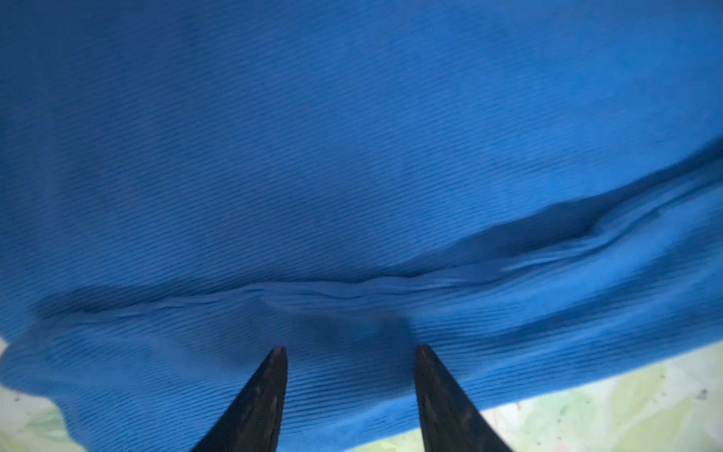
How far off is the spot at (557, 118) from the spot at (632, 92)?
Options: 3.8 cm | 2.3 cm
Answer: 2.3 cm
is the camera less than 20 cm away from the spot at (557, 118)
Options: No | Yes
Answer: Yes
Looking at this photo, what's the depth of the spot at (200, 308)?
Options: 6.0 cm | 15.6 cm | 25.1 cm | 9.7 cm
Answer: 9.7 cm
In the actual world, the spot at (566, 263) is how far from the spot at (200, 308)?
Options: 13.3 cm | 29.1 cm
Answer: 13.3 cm
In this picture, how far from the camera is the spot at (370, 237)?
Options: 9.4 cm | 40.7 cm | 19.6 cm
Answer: 9.4 cm
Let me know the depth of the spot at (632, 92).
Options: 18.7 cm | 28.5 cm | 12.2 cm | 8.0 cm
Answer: 8.0 cm
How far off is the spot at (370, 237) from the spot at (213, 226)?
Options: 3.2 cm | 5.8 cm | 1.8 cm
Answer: 5.8 cm
